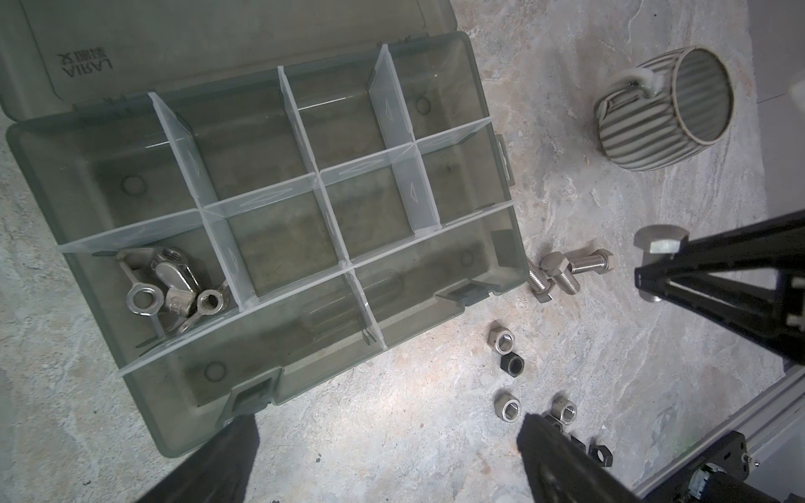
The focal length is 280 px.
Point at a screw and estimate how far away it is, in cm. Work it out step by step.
Pixel: (554, 263)
Endpoints: (546, 255), (580, 289)
Apparent size = √((580 - 546)² + (289 - 255)²) = 48 px
Physical size ≈ 5.6 cm
Depth = focal length × physical size / apparent size = 280 × 5.6 / 48 = 32.7 cm
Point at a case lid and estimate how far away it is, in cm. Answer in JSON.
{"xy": [138, 49], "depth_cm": 19.9}
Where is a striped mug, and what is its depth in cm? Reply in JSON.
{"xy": [663, 105], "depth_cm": 25.3}
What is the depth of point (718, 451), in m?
0.400
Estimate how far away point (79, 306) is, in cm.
19.6
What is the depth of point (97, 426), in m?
0.202
